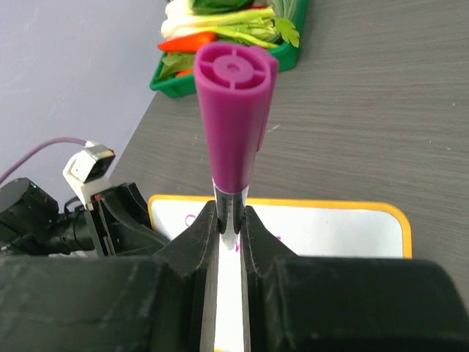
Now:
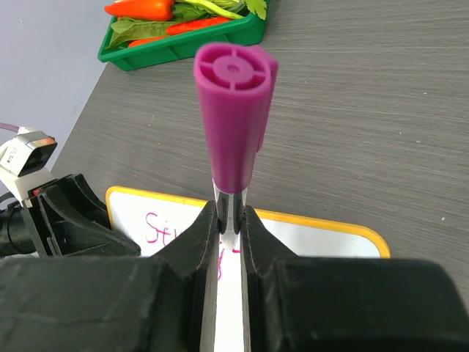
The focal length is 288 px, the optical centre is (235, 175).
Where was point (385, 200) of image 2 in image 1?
[417, 204]
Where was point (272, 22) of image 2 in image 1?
[305, 49]
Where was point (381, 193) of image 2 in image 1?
[413, 198]
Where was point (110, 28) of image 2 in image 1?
[161, 62]
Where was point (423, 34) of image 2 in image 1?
[449, 52]
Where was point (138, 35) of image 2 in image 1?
[185, 67]
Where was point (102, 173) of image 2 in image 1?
[149, 187]
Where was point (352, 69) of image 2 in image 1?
[381, 86]
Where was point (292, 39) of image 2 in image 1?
[323, 63]
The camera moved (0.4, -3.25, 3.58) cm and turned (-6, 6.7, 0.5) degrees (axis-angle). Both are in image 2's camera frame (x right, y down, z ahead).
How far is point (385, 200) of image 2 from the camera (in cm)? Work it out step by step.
In image 1: (417, 204)
Lens distortion: small
With the camera's turn undone = (417, 204) rotated by (6, -6.7, -0.5) degrees = (372, 172)
Shift in y = 172 - 200 = -28 px
Pixels from centre = 172 - 175 = -3 px
Depth = (focal length * move down - pixels from centre * move ahead) / shift = (288 * (-3.25) - (-3) * 3.58) / (-28) = (-936 - (-10.74)) / (-28) = -925.26 / (-28) = 33.0 cm
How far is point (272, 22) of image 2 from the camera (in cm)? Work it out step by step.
In image 1: (305, 49)
Lens distortion: small
With the camera's turn undone = (305, 49) rotated by (6, -6.7, -0.5) degrees = (272, 14)
Shift in y = 14 - 22 = -8 px, too small to triangulate
Depth ~ 49.2 cm
